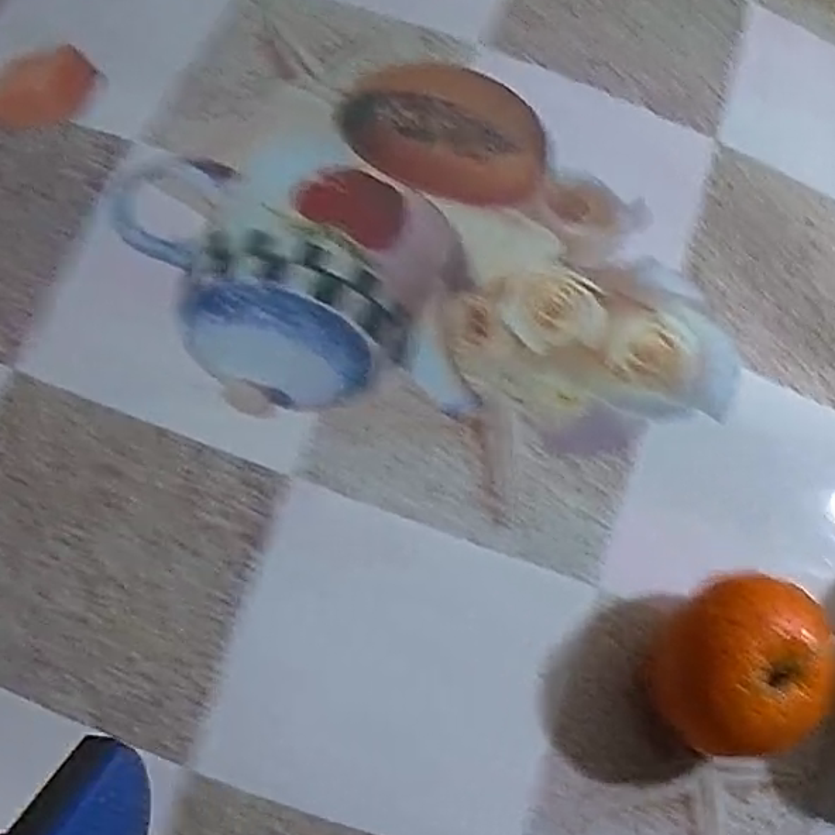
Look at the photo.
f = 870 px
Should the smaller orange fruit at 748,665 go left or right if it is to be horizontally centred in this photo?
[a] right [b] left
b
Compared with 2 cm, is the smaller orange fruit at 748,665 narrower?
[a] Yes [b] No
b
